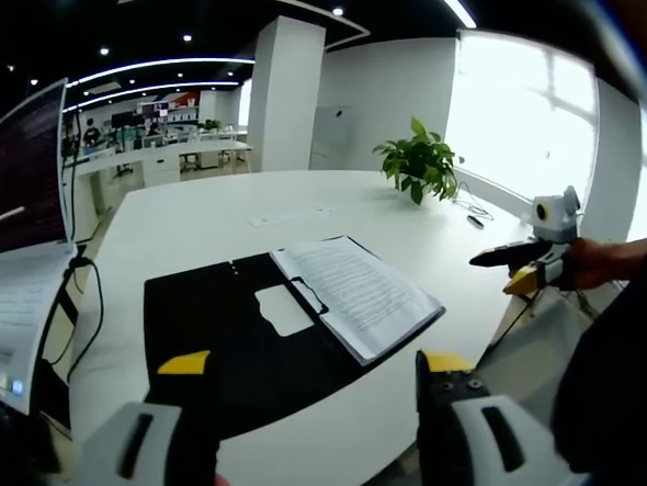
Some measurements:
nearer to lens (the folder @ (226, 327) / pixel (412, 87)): folder @ (226, 327)
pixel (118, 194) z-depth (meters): 2.64
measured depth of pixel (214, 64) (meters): 4.40
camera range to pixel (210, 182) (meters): 0.93
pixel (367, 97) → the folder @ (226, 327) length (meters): 3.42
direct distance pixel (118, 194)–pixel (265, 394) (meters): 4.20
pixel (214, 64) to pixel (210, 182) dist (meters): 6.30
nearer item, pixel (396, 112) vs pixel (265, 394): pixel (265, 394)
